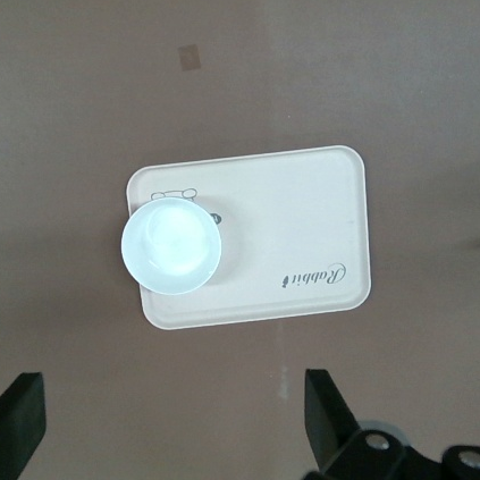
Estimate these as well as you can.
In the left-right direction, the white bowl located at (171, 238) is displaced from the claw by 32 mm left.
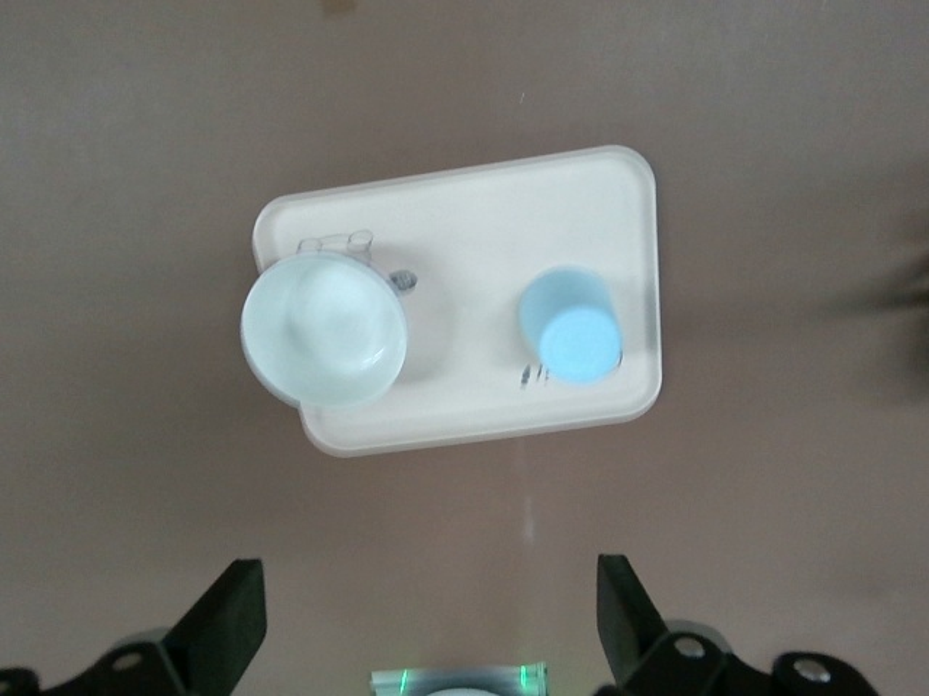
In the left-right direction, the light blue cup located at (569, 322) is displaced from the claw by 75 mm right.
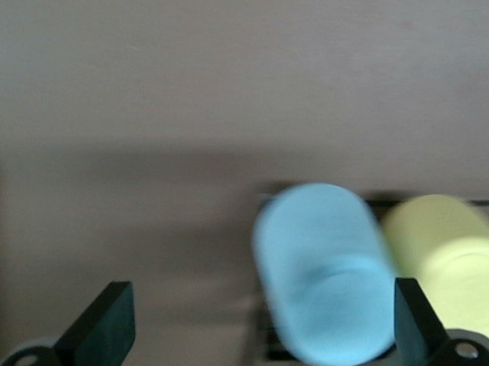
In the left-right direction, the yellow cup located at (480, 283) is displaced from the claw by 97 mm right.
